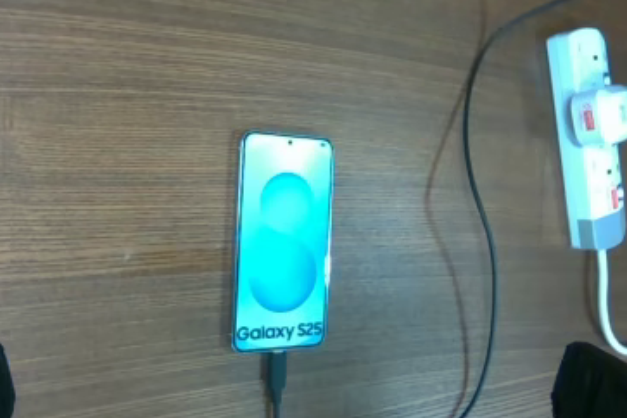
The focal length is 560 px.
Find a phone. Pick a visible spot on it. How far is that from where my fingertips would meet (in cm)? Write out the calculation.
Where the fingertips would meet: at (282, 372), depth ≈ 9.5 cm
Phone: at (284, 180), depth ≈ 38.2 cm
Forward = object depth − fingertip depth = 38.2 − 9.5 = 28.7 cm
Right of the fingertips ≈ -0.2 cm
Down from the fingertips ≈ -2.9 cm
Straight-line distance = √(forward² + right² + down²) = √(28.7² + (-0.2)² + (-2.9)²) = 28.8 cm
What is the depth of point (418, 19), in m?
0.452
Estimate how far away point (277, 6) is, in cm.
39.2
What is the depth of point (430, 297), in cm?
45.3
